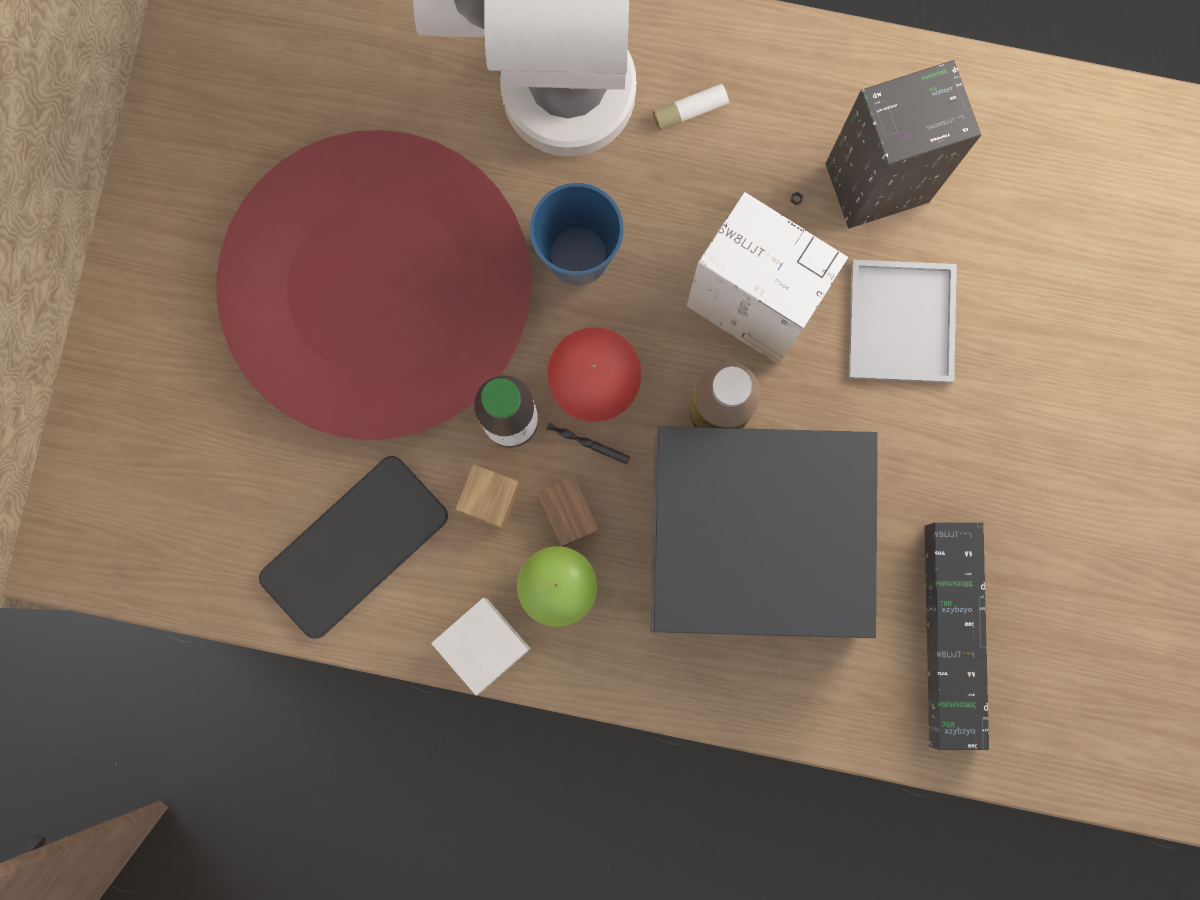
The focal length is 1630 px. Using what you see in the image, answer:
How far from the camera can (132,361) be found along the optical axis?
1410 millimetres

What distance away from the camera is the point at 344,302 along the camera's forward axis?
1411 mm

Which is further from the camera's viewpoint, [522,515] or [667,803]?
[667,803]

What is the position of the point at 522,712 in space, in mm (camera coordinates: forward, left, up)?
(2121, 101, -341)

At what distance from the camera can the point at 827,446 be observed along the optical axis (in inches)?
51.38

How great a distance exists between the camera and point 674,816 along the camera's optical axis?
82.94 inches

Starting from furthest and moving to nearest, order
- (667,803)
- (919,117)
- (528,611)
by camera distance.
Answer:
(667,803) → (528,611) → (919,117)

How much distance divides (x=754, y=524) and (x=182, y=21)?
0.674m

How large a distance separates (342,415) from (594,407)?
0.219 metres

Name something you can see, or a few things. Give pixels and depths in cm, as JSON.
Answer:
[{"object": "phone", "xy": [353, 547], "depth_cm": 138.4}, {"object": "plate", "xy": [373, 284], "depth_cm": 141.3}]

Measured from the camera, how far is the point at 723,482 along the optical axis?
4.272ft

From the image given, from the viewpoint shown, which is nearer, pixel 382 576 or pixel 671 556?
pixel 671 556

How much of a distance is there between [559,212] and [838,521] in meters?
0.348

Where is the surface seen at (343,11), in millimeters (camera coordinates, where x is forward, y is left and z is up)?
(1444, 227, 388)

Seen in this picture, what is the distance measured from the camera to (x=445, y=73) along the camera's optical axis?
143.7 cm

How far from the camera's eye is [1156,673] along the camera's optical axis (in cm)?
138.0

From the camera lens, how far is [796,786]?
2111mm

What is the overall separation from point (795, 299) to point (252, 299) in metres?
0.475
